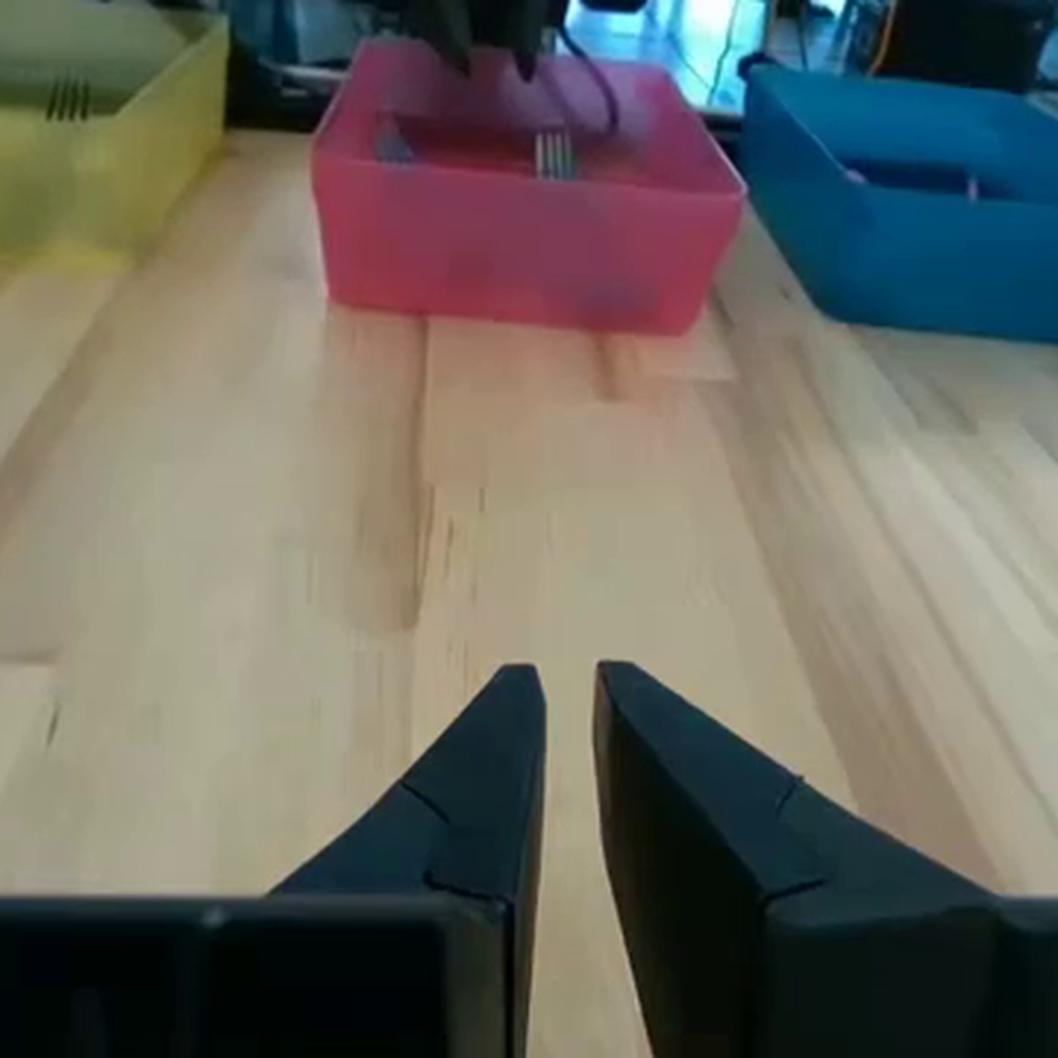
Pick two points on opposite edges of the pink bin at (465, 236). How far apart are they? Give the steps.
Real size: about 17.5 cm
Edge pixels: (315, 168), (740, 208)
Size in the image = sqrt((740 - 315)^2 + (208 - 168)^2) = 427 px
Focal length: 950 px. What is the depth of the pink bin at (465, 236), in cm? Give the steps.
Depth = focal length * real size / size in the image = 950 * 17.5 / 427 = 38.9 cm
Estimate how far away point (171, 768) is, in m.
0.222
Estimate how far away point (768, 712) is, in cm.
25.4
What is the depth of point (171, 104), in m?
0.487
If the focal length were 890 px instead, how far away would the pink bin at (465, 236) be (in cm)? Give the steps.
Depth = focal length * real size / size in the image = 890 * 17.5 / 427 = 36.5 cm
